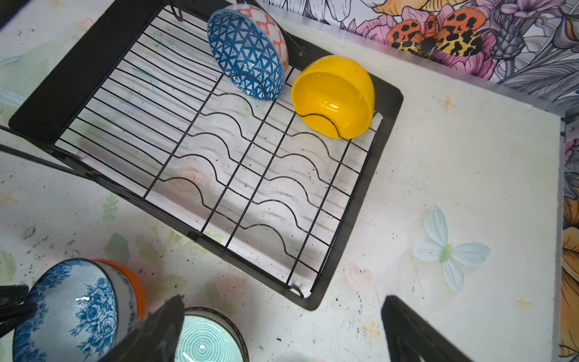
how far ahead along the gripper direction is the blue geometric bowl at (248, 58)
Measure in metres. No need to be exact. 0.30 metres
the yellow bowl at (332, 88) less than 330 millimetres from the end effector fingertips yes
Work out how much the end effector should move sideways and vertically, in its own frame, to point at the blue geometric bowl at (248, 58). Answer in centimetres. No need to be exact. 5 centimetres to the left and 12 centimetres up
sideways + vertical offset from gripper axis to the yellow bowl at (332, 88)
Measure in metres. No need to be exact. 0.07 metres to the right and 0.08 metres up
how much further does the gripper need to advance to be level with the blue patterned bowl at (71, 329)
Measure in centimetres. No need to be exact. 8 centimetres
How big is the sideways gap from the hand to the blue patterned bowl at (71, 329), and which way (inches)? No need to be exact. 9 inches to the left
